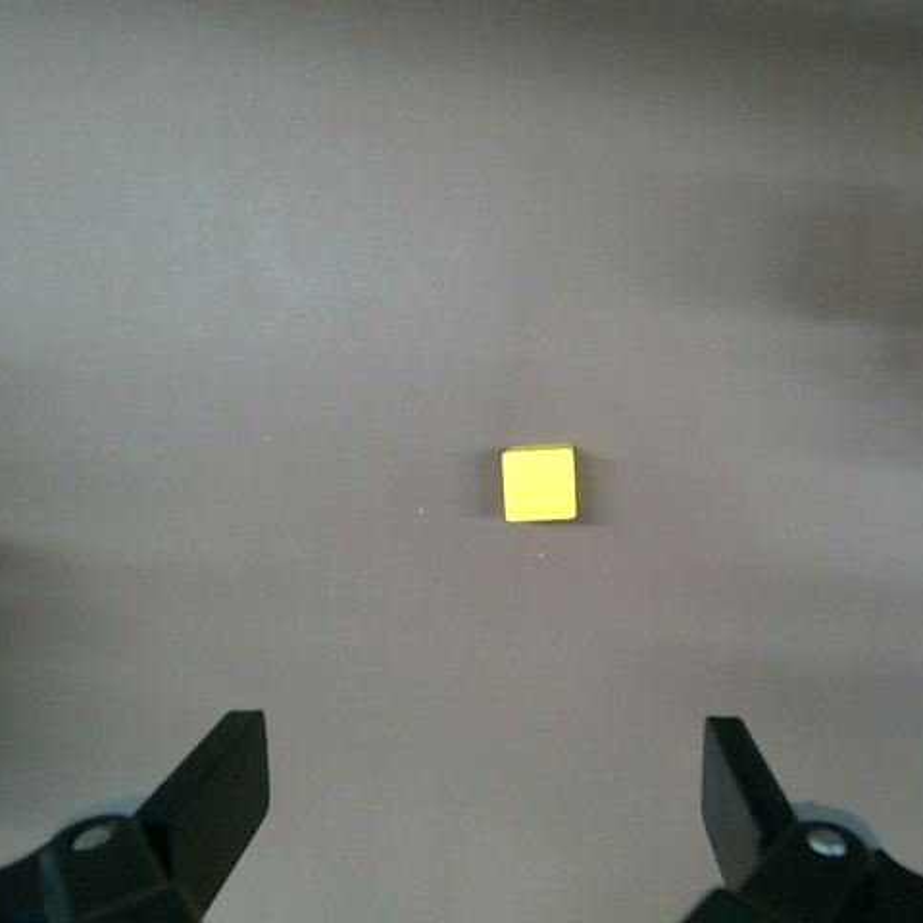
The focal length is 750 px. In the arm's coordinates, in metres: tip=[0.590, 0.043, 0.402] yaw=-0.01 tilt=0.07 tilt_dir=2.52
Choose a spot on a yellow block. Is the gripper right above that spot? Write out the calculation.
Yellow block: pixel (539, 472)
Going straight down, the gripper lands at: (550, 511)
Error right in the picture ≈ -0.007 m
Error up in the picture ≈ 0.028 m
Picture right, in the arm's axes = (cos(yaw), sin(yaw)) = (cos(-0.01), sin(-0.01)) = (1.000, -0.010)
Picture up, in the arm's axes = (-sin(yaw), cos(yaw)) = (0.010, 1.000)
Move = error right × picture right + error up × picture up = -0.007 × (1.000, -0.010) + 0.028 × (0.010, 1.000) = (-0.007, 0.028) m
Goal = tip + move = (0.590, 0.043) + (-0.007, 0.028) = (0.583, 0.071) m
Distance to move = √((-0.007)² + 0.028²) = 0.029 m
Lined up (within 0.02 m)? 0.029 ≥ 0.02, so no
